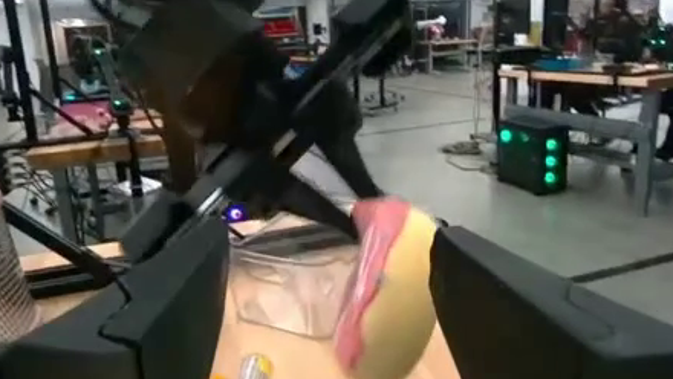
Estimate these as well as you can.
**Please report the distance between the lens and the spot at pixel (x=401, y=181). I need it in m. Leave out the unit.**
4.10

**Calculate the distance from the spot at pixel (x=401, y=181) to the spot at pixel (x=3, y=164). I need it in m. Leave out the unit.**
2.89

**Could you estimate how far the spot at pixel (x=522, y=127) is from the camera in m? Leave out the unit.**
3.65

